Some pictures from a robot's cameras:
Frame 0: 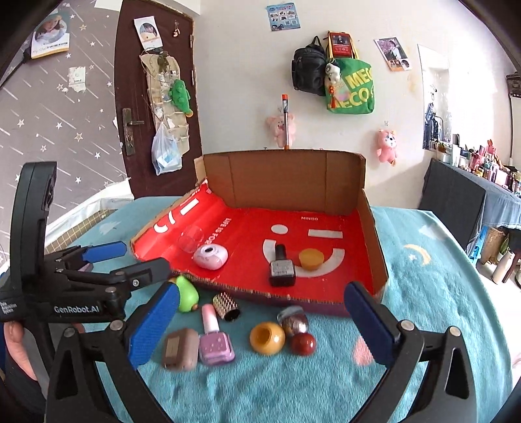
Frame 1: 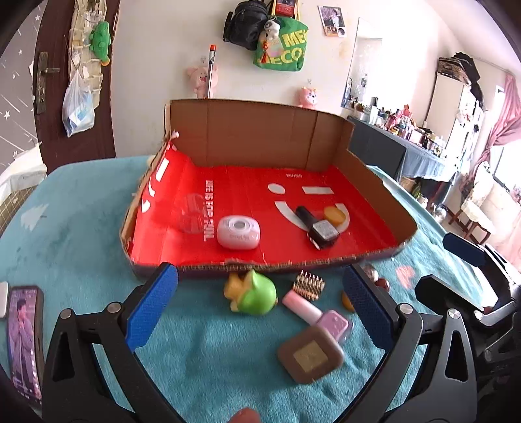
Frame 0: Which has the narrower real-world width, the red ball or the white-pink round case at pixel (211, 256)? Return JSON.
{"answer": "red ball"}
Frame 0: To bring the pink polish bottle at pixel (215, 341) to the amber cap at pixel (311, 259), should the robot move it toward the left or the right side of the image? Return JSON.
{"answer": "right"}
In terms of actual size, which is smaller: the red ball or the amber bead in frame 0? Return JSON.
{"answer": "red ball"}
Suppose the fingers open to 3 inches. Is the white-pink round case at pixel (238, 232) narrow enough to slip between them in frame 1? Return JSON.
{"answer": true}
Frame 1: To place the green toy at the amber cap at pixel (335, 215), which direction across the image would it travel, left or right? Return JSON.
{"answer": "right"}
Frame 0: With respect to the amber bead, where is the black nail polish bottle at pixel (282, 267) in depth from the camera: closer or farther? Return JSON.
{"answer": "farther"}
